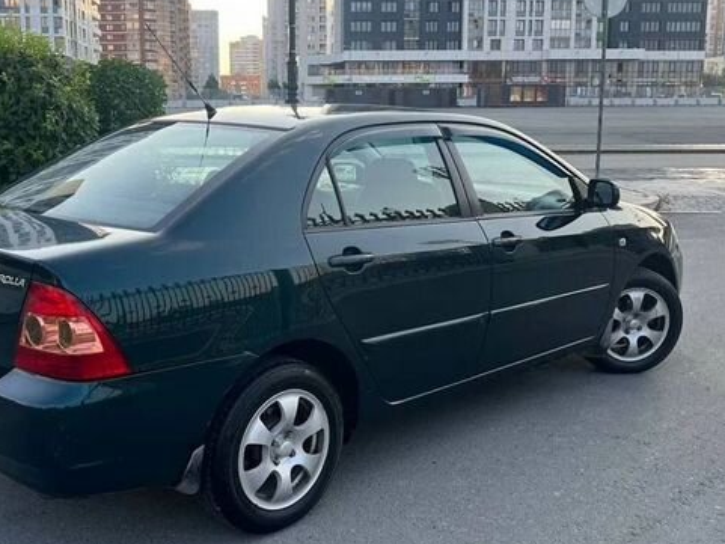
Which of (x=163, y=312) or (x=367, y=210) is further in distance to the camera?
(x=367, y=210)

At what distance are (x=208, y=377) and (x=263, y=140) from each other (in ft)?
3.49

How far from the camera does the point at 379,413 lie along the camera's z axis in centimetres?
367

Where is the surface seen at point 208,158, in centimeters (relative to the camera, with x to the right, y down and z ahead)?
(-64, -47, 346)

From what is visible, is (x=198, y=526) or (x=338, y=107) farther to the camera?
(x=338, y=107)

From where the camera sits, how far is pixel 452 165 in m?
4.03

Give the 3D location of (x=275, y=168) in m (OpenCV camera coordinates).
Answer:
(-0.35, -0.42, 3.32)

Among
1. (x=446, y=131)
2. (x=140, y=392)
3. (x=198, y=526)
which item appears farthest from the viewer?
(x=446, y=131)

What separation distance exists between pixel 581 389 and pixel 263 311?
2.54 metres

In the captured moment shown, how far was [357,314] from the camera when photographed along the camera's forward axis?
344cm

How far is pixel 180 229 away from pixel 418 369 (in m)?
1.33

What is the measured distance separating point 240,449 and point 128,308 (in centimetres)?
72

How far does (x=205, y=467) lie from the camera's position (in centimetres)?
306

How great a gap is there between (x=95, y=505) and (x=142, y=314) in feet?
3.73

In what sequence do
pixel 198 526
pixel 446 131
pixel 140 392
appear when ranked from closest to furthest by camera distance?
pixel 140 392 < pixel 198 526 < pixel 446 131

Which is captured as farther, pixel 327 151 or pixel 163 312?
pixel 327 151

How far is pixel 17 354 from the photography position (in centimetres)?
278

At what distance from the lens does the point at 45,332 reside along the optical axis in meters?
2.70

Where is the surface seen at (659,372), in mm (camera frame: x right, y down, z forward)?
(1803, 613, 5287)

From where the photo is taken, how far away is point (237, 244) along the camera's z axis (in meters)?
3.07

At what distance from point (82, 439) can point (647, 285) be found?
11.8 ft

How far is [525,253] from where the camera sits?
419 cm

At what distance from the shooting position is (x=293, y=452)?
10.9 ft
